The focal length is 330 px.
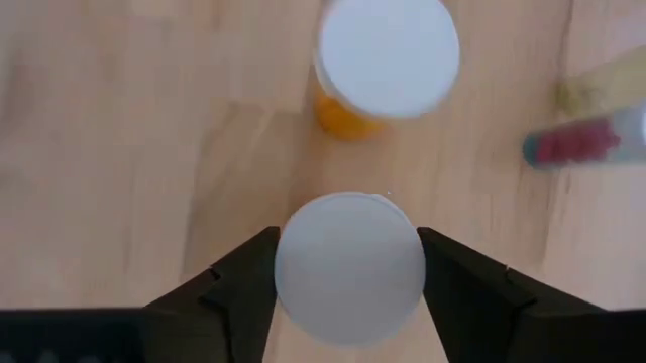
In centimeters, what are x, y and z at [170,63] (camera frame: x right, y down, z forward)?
(-7.3, -5.9, 15.9)

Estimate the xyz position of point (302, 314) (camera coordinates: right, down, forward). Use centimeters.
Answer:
(-0.6, 4.0, 10.1)

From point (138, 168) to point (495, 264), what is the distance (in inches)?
6.04

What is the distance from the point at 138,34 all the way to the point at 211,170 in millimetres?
75

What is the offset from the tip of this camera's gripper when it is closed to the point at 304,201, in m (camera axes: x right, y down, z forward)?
(-0.018, -0.010, 0.054)

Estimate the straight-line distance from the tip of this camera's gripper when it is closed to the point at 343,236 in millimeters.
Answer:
7

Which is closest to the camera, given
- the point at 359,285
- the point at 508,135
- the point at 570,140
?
the point at 359,285

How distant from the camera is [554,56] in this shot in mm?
179

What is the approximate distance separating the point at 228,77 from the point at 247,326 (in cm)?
12.7

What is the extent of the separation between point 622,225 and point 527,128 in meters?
0.08

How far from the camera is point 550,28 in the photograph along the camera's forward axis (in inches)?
7.05

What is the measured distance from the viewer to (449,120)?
17.2 centimetres

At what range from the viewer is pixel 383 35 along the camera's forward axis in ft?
0.35

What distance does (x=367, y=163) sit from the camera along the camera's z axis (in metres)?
0.17

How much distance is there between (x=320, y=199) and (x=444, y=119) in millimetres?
102

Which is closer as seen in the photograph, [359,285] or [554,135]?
[359,285]

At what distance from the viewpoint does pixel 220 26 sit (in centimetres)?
16.1

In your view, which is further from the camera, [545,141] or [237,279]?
[545,141]

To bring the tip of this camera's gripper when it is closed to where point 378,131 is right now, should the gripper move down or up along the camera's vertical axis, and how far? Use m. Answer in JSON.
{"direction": "up", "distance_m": 0.044}

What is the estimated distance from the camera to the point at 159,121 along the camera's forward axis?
15.8cm

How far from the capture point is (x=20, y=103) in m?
0.15

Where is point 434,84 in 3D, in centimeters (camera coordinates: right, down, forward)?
(3.7, -3.3, 10.7)

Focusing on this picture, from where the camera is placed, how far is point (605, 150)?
0.439 feet

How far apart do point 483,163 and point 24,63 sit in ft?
0.76

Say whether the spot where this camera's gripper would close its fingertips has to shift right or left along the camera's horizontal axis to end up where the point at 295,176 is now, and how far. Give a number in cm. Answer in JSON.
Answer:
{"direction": "left", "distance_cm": 2.3}

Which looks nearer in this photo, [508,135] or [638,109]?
[638,109]

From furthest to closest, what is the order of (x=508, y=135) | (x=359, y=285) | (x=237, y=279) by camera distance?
(x=508, y=135) > (x=359, y=285) > (x=237, y=279)
